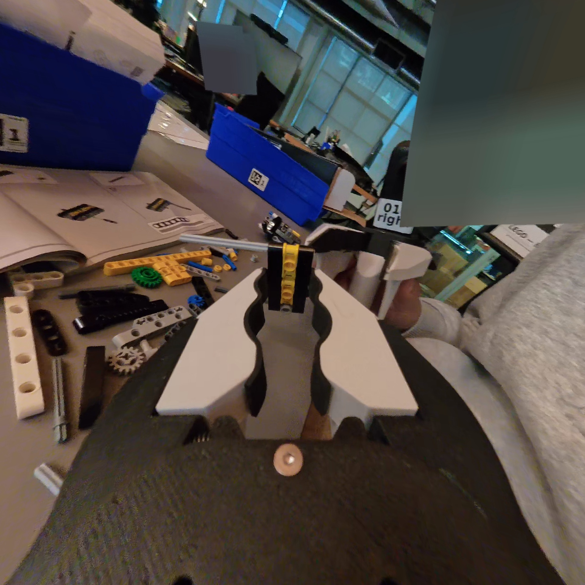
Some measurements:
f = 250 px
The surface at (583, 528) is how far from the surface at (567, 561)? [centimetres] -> About 1.7 centimetres.
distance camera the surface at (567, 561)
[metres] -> About 0.104 metres.
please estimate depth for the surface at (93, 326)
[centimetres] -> About 14.8 centimetres.
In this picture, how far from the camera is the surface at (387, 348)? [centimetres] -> About 8.1 centimetres.
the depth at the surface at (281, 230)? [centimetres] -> About 40.9 centimetres.
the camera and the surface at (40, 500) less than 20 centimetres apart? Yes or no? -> Yes.
